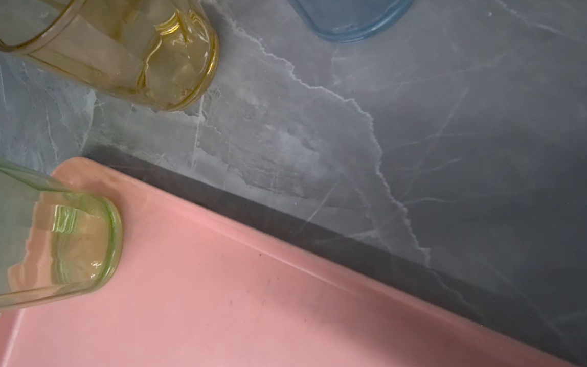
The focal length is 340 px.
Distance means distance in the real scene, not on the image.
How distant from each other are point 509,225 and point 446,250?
0.94 inches

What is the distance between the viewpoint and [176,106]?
0.669ft

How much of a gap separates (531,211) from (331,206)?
0.076 m

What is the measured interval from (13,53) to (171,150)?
0.301 feet

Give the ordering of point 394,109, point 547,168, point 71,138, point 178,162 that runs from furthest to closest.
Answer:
point 71,138, point 178,162, point 394,109, point 547,168

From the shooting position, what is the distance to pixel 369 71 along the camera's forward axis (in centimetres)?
17.4

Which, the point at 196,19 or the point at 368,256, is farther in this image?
the point at 196,19

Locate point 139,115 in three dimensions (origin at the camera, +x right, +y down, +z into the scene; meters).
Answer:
(-0.102, -0.042, 0.221)

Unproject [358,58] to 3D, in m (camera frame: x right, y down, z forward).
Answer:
(0.031, -0.057, 0.178)

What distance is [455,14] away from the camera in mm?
166

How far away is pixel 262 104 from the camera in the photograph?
0.626ft

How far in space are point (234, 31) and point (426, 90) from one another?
0.113m

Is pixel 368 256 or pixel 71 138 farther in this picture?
pixel 71 138

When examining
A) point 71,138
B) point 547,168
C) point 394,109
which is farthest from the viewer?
point 71,138

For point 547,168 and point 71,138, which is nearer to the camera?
point 547,168

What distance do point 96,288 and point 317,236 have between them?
5.50 inches

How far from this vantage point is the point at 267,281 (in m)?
0.167

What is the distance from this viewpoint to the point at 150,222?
0.647 feet

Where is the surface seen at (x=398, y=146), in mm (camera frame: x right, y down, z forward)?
(46, -15, 163)

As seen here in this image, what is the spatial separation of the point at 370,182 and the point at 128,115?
0.165 meters

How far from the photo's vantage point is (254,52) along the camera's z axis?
0.653ft

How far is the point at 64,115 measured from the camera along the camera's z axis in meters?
0.248

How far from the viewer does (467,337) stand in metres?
0.135
